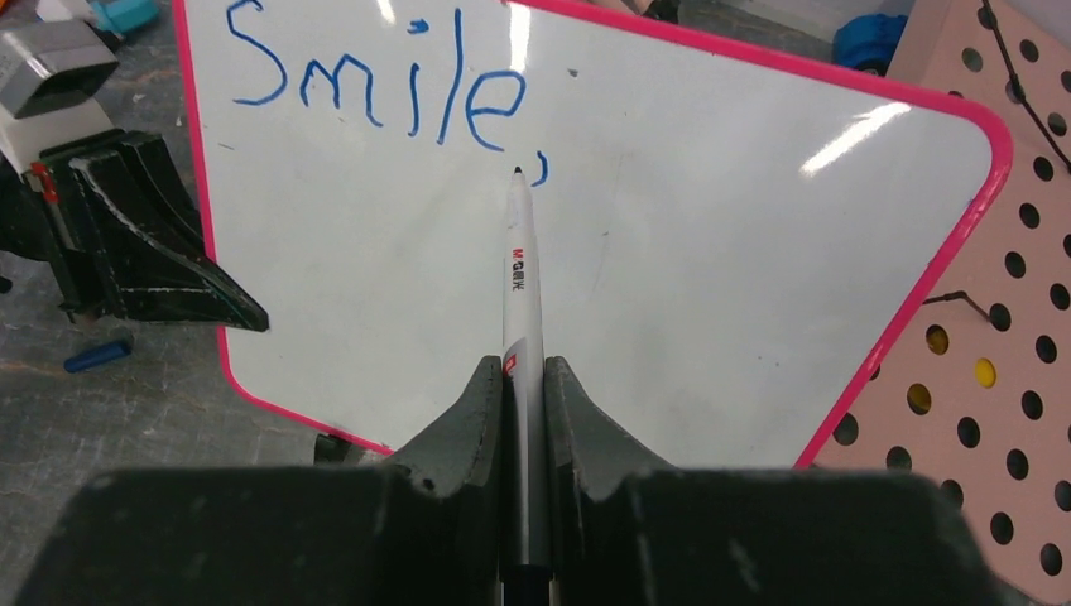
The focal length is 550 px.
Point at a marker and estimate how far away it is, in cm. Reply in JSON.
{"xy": [526, 558], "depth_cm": 9.0}
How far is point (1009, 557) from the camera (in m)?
0.331
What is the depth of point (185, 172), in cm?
44.4
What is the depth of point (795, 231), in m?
0.217
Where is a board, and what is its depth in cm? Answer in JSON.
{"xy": [764, 183], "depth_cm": 21.2}
